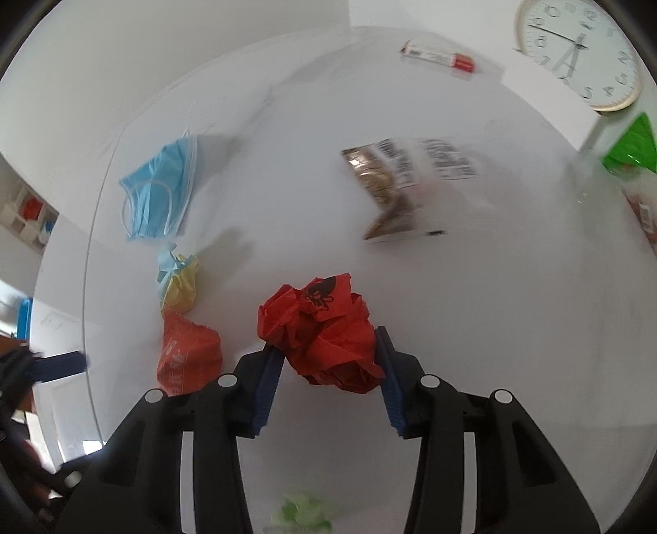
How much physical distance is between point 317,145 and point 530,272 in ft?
0.743

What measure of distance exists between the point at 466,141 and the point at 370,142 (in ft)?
0.357

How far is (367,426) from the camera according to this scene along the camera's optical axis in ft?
0.432

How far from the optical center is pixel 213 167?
232mm

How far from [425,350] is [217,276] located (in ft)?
0.516

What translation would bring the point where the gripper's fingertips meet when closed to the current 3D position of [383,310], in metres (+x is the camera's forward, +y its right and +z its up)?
(0.031, 0.035, 0.010)

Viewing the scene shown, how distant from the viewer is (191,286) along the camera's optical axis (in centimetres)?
16.5

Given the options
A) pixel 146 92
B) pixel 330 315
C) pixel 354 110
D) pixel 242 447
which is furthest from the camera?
pixel 146 92

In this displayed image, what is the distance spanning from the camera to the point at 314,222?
0.191 m

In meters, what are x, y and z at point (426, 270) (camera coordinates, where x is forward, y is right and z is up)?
(0.168, 0.068, 0.000)

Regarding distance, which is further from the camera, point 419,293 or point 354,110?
point 354,110

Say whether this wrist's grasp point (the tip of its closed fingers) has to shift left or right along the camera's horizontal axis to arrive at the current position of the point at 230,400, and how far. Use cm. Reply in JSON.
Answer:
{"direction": "left", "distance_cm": 3.2}

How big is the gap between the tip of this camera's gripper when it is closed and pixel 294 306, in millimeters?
37

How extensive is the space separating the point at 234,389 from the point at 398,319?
0.114 m

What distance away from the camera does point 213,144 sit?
0.251 m

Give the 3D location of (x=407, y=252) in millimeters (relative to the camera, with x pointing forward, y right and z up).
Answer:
(174, 57, 13)

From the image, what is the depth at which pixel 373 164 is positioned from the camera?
18.4 cm

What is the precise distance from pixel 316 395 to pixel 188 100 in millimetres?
492

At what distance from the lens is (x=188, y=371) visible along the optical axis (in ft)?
0.446

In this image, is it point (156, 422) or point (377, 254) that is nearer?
point (156, 422)

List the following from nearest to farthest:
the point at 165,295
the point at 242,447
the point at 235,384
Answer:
the point at 235,384 < the point at 242,447 < the point at 165,295

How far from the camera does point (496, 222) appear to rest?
0.581ft

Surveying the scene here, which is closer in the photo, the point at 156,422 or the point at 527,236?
the point at 156,422

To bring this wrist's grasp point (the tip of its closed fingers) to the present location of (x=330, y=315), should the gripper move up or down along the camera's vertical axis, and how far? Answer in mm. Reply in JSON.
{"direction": "up", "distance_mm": 19}

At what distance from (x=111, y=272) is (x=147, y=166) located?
0.390 ft

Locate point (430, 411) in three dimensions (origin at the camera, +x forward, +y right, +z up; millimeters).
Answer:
(64, 31, -43)

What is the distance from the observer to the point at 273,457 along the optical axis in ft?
0.418
